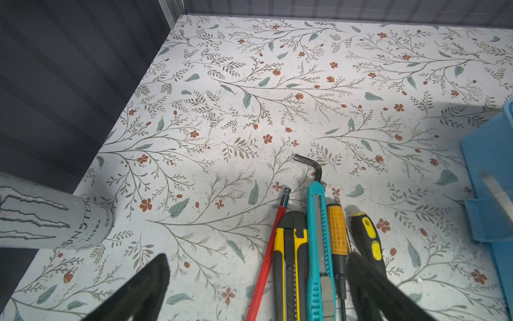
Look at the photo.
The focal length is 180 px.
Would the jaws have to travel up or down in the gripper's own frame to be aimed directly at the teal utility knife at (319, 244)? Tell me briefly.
Shift down.
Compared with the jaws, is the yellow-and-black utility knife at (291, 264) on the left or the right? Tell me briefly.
It's right for the yellow-and-black utility knife at (291, 264).
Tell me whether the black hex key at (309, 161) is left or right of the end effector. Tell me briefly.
Right, I think.
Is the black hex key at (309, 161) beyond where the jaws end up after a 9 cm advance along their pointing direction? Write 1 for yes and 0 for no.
1
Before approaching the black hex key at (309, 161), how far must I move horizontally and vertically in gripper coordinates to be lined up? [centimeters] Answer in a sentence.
It's 8 cm right and 4 cm down in the gripper's frame.
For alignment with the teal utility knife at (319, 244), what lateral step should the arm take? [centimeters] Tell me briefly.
That's 8 cm right.
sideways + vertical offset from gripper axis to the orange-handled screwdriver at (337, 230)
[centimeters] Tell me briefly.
Shift 10 cm right and 8 cm down.
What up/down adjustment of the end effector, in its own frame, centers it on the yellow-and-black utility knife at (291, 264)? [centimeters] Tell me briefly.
Move 10 cm down.
